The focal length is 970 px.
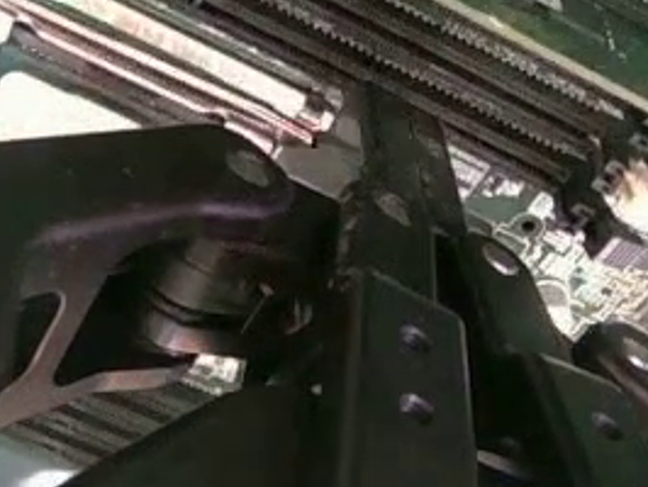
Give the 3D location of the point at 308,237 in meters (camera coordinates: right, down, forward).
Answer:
(-0.002, -0.001, 0.118)

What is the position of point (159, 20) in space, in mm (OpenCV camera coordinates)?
(-29, -39, 165)

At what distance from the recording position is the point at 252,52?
0.167 metres

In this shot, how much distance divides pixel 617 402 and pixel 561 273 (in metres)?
0.093

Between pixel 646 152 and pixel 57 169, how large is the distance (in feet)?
0.329

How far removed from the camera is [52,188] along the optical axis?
0.299ft

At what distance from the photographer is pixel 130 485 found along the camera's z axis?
0.072 meters

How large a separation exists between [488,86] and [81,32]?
0.232ft

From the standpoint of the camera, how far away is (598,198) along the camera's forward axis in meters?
0.165

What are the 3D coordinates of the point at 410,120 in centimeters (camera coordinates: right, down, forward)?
(1.4, -1.9, 15.1)

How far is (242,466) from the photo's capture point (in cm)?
7.9

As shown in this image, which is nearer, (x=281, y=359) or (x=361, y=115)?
(x=281, y=359)

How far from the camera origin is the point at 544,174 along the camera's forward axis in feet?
0.565

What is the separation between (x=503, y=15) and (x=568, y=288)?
0.222ft

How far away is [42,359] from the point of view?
0.314ft

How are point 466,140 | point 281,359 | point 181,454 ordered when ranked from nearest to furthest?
point 181,454 → point 281,359 → point 466,140

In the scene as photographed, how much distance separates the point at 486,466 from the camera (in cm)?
9.5

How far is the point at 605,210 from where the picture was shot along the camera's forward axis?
0.164 metres

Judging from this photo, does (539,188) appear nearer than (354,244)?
No

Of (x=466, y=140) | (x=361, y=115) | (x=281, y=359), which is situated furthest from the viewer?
(x=466, y=140)

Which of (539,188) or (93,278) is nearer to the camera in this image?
(93,278)

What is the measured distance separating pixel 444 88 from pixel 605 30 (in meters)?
0.029
